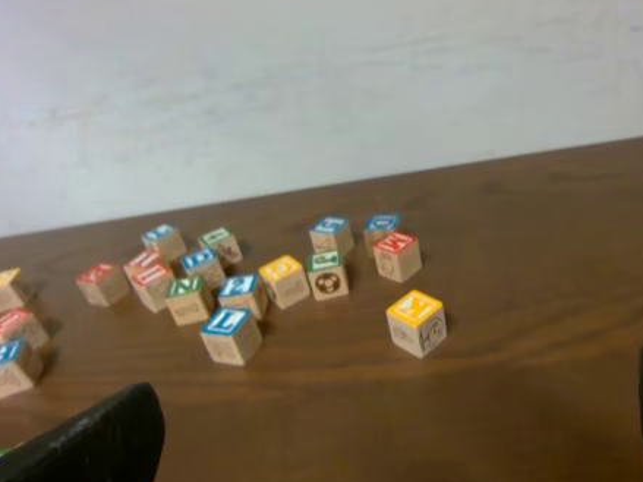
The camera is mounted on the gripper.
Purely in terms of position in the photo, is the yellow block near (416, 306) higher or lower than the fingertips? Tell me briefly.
The yellow block near (416, 306) is higher in the photo.
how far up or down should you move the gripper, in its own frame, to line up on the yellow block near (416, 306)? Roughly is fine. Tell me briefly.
Move the gripper 4 in down.
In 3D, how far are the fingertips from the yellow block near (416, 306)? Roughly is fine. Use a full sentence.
Right now, the yellow block near (416, 306) is 10 in from the gripper tips.
